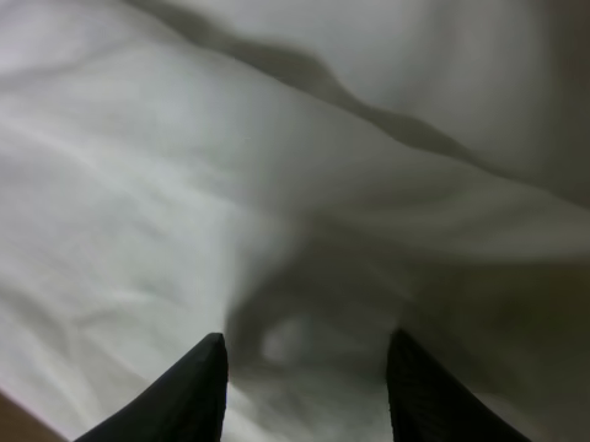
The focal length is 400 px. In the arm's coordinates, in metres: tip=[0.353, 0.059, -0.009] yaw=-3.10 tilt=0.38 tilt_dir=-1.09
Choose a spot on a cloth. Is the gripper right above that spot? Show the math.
Cloth: pixel (188, 186)
Where the gripper would land: (310, 362)
Gap right in the picture ≈ -0.031 m
Gap up in the picture ≈ 0.042 m
Picture right, in the arm's axes = (cos(yaw), sin(yaw)) = (cos(-3.10), sin(-3.10)) = (-0.999, -0.042)
Picture up, in the arm's axes = (-sin(yaw), cos(yaw)) = (0.042, -0.999)
Move = gap right × picture right + gap up × picture up = -0.031 × (-0.999, -0.042) + 0.042 × (0.042, -0.999) = (0.033, -0.041) m
Goal = tip + move = (0.353, 0.059) + (0.033, -0.041) = (0.386, 0.018) m
Length of the move = √(0.033² + (-0.041)²) = 0.053 m
Lined up (within 0.02 m)? 0.053 ≥ 0.02, so no
